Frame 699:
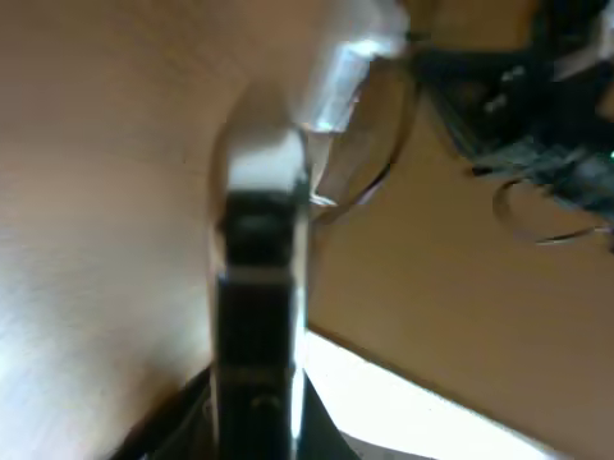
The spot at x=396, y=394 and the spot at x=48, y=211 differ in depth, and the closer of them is the spot at x=48, y=211.
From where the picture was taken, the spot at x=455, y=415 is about 889 mm away.
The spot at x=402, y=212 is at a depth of 906 mm.
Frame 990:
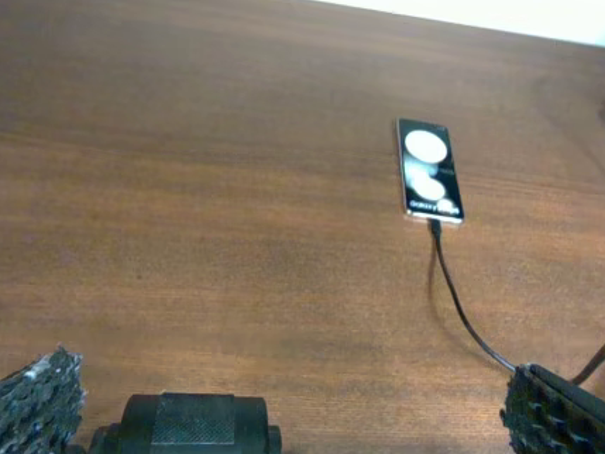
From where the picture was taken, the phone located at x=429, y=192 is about 549 mm away.
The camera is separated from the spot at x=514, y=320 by 467 mm.
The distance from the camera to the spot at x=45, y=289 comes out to 398 mm.
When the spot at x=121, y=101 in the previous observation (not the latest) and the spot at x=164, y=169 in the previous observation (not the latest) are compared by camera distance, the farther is the spot at x=164, y=169 in the previous observation (not the latest).
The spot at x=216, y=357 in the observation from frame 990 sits 390 mm from the camera.
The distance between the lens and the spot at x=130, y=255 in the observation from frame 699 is 259 mm.
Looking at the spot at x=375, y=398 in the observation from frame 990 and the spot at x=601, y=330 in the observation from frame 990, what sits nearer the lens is the spot at x=375, y=398 in the observation from frame 990.
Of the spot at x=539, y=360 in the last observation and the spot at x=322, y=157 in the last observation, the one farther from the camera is the spot at x=322, y=157 in the last observation.
